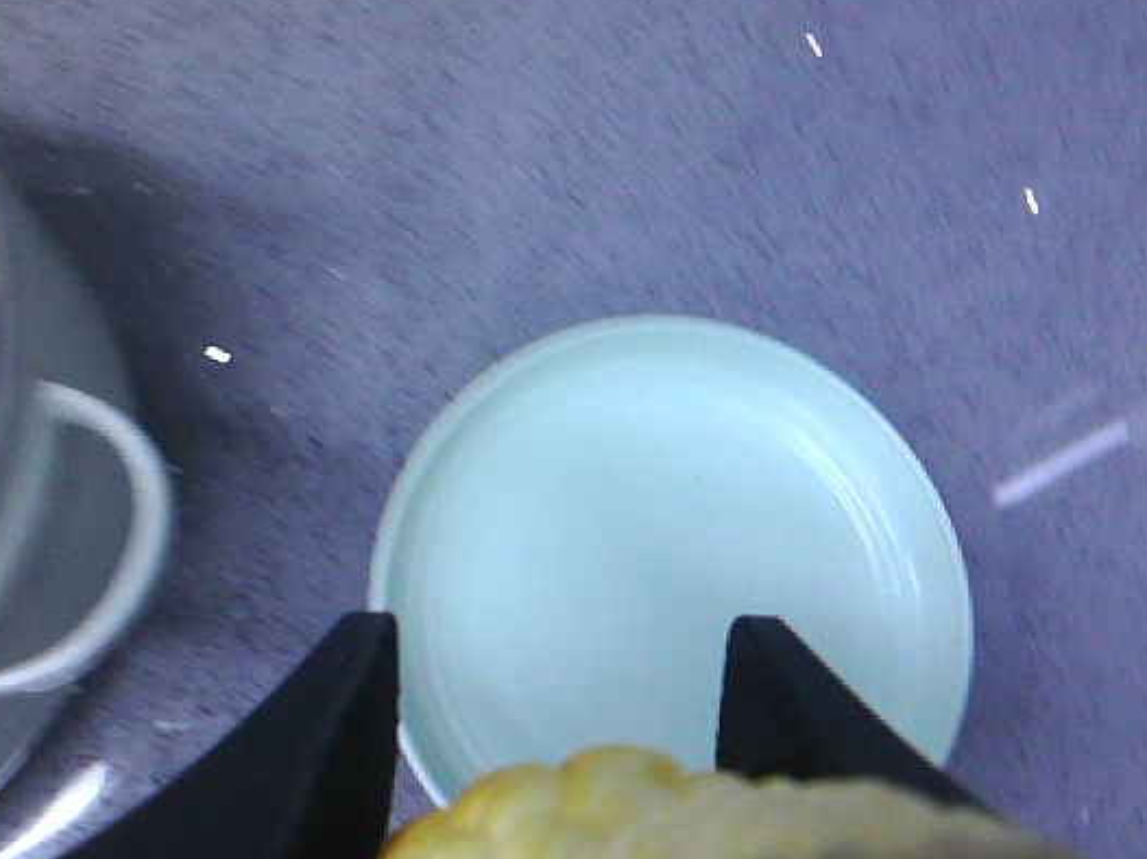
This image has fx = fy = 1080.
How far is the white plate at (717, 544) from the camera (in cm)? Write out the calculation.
Actual size ≈ 19.8 cm
Edges: (373, 572), (949, 526)
Size in the image = √((949 − 373)² + (572 − 526)²) = 578 px
Distance = focal length × actual size / size in the image = 1080 × 19.8 / 578 = 37.0 cm
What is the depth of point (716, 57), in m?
0.465
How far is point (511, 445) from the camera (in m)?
0.383
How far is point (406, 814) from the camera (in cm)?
34.7
